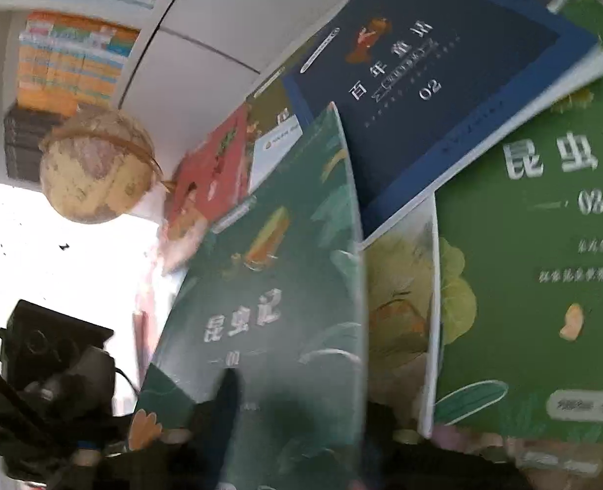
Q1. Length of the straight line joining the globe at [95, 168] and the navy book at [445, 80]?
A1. Estimated: 39.3 centimeters.

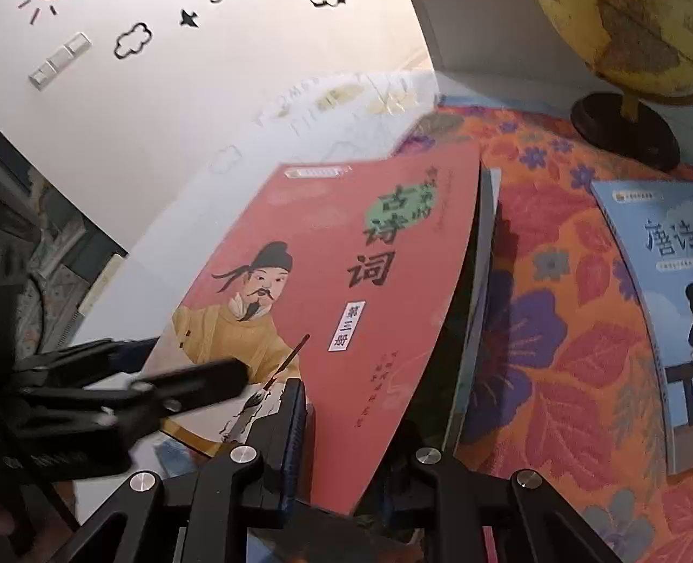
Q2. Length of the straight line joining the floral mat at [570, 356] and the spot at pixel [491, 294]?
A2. Estimated: 6.4 centimeters.

